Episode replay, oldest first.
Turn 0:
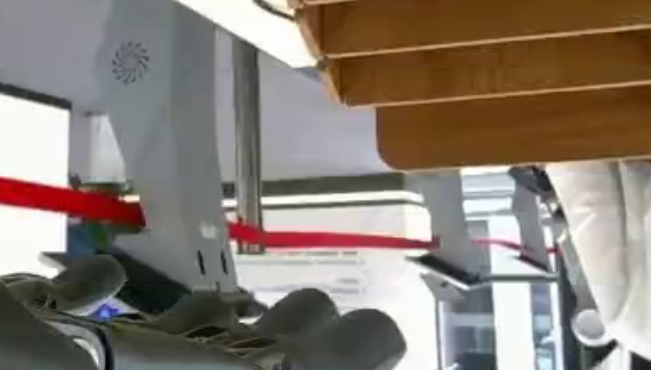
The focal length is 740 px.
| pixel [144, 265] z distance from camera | 143 centimeters |
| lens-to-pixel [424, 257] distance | 332 centimeters |
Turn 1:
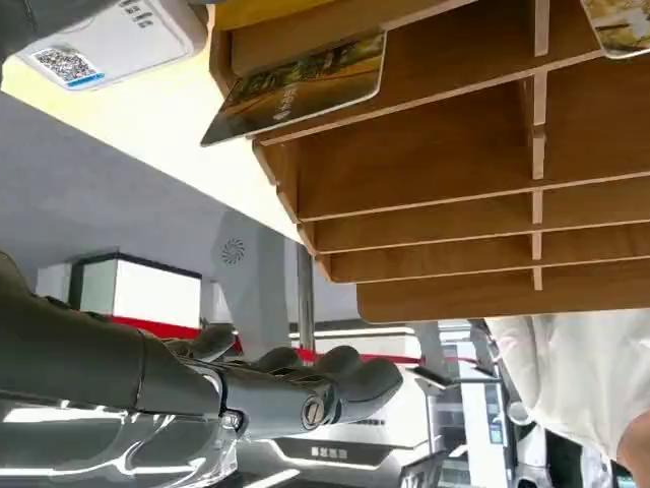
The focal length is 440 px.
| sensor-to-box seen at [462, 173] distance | 19 centimeters |
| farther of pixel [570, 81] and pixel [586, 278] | pixel [586, 278] |
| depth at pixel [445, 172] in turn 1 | 19 centimeters |
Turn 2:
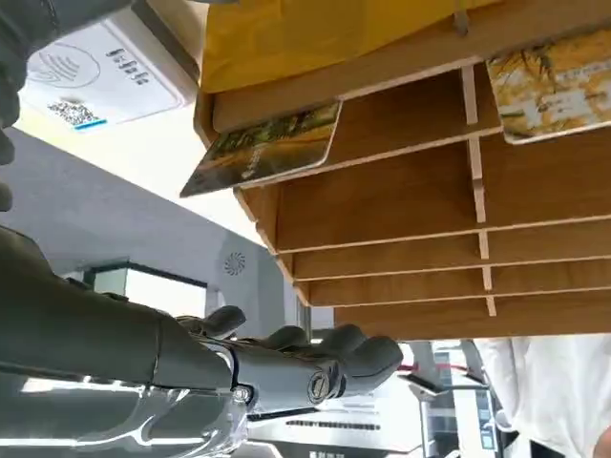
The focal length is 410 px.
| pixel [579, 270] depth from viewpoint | 20 centimeters |
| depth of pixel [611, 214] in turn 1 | 18 centimeters |
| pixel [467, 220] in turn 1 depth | 20 centimeters |
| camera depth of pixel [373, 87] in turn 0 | 25 centimeters |
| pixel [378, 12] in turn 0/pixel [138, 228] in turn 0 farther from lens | pixel [138, 228] in turn 0 |
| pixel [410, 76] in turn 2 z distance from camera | 14 centimeters |
